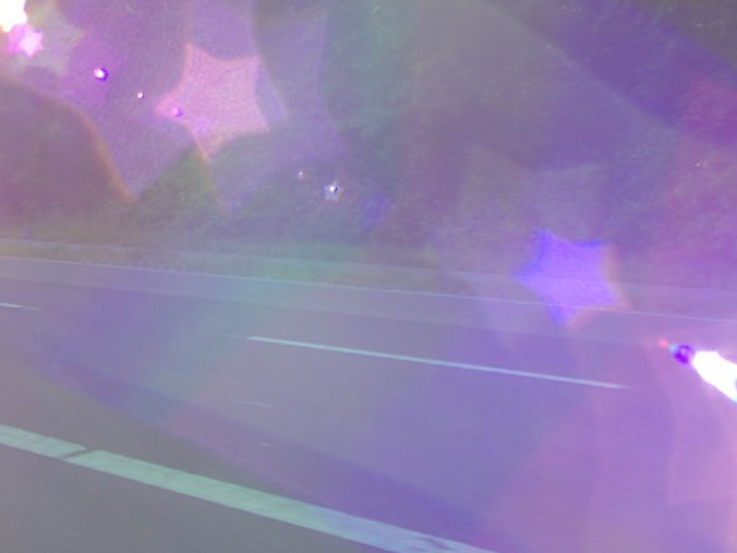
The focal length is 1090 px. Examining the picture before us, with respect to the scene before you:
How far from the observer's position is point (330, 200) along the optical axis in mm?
20382

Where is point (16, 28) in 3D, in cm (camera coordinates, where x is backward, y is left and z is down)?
(-2508, 850, -578)

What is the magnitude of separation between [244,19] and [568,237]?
1541 cm

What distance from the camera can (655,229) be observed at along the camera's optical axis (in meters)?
15.8

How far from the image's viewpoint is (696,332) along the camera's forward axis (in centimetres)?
880

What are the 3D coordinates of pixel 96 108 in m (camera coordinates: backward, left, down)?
(-28.86, 7.45, -4.44)

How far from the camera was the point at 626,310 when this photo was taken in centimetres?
1007

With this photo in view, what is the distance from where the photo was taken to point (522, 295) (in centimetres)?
1114

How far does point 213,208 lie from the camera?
1963 cm

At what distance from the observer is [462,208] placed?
18.0 m

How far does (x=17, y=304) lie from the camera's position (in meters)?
10.6

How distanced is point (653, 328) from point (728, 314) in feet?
3.97

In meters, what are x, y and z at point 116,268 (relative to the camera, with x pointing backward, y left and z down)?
(-13.69, 3.22, -0.09)

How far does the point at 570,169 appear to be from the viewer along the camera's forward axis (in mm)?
17270
